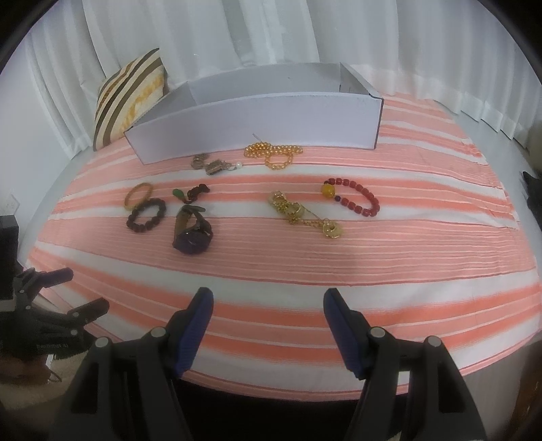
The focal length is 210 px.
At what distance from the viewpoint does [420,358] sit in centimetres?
5.6

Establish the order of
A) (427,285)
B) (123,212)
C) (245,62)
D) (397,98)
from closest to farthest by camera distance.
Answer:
1. (427,285)
2. (123,212)
3. (397,98)
4. (245,62)

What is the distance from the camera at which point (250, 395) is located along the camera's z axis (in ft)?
0.478

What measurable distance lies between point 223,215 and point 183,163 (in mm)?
178

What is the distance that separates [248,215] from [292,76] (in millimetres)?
461

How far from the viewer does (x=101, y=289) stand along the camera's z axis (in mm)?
229

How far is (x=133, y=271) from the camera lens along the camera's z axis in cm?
23.9

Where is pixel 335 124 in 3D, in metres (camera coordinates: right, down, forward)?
(0.106, -0.172, 0.284)

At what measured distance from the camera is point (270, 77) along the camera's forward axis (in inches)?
18.24

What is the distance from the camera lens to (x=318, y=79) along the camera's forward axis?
0.446 metres

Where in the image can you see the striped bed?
(407, 251)

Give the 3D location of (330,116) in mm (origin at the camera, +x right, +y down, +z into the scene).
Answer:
(95, -180, 273)

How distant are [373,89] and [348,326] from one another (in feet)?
1.151

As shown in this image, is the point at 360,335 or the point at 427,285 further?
the point at 427,285

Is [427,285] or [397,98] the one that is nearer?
[427,285]

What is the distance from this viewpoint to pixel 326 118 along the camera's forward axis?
0.914 feet

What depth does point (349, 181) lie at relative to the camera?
0.269 meters

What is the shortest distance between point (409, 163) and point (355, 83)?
185 millimetres
